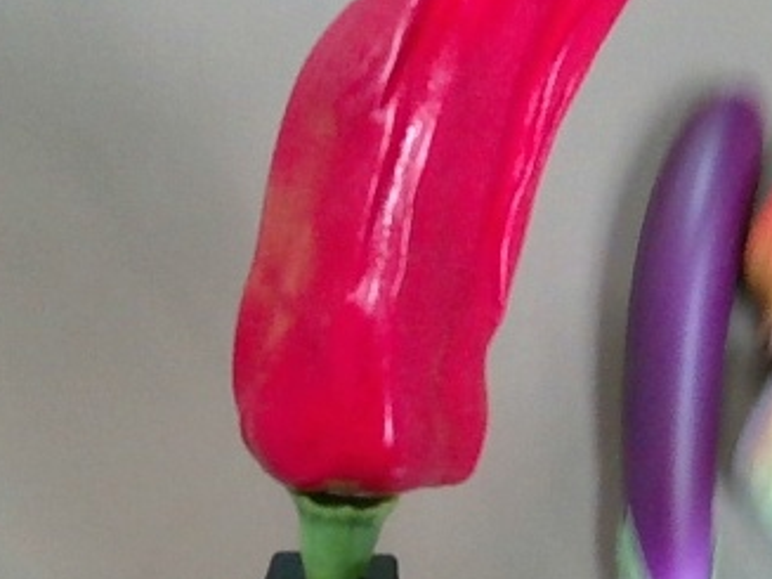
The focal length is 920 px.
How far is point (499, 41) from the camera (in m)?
0.11
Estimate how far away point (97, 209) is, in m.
0.41
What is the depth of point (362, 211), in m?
0.11
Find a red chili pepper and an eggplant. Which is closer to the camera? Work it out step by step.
Red chili pepper: at (433, 98), depth: about 11.1 cm
Eggplant: at (683, 287), depth: about 34.6 cm
Depths: 11.1 < 34.6
Closer: red chili pepper
